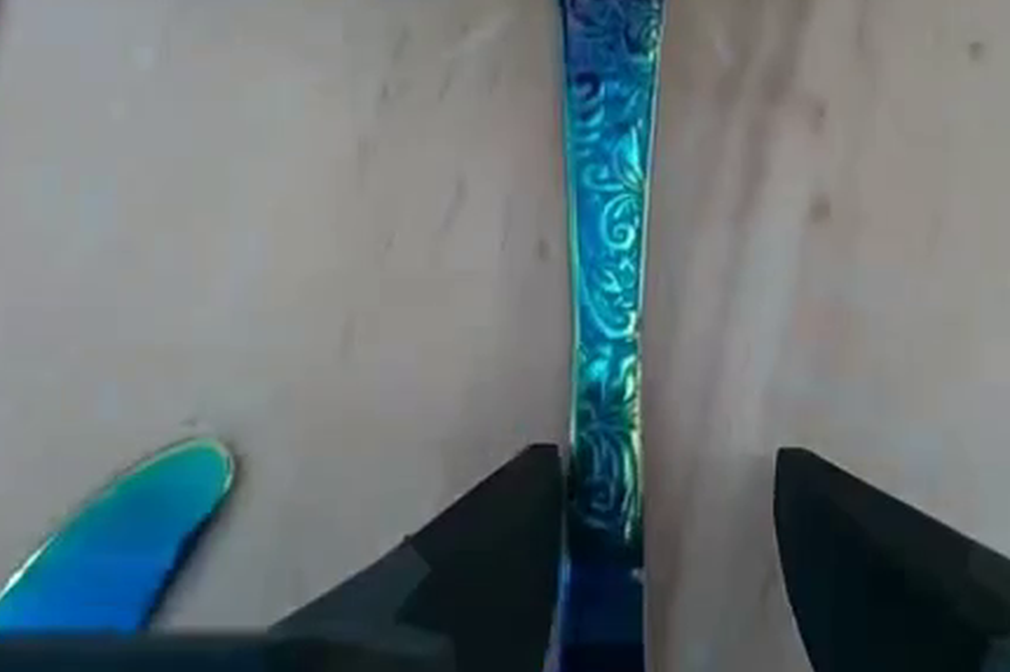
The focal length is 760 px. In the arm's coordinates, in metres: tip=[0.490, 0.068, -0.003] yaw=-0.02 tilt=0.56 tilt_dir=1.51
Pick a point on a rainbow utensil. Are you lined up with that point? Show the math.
Rainbow utensil: pixel (85, 586)
Spot straight below the gripper: (670, 481)
Error right in the picture ≈ -0.083 m
Error up in the picture ≈ -0.016 m
Picture right, in the arm's axes = (cos(yaw), sin(yaw)) = (cos(-0.02), sin(-0.02)) = (1.000, -0.020)
Picture up, in the arm's axes = (-sin(yaw), cos(yaw)) = (0.020, 1.000)
Move = error right · picture right + error up · picture up = -0.083 · (1.000, -0.020) + (-0.016) · (0.020, 1.000) = (-0.083, -0.014) m
Target = tip + move = (0.490, 0.068) + (-0.083, -0.014) = (0.407, 0.054) m
Length of the move = √((-0.083)² + (-0.014)²) = 0.084 m
Lined up (within 0.02 m)? 0.084 ≥ 0.02, so no
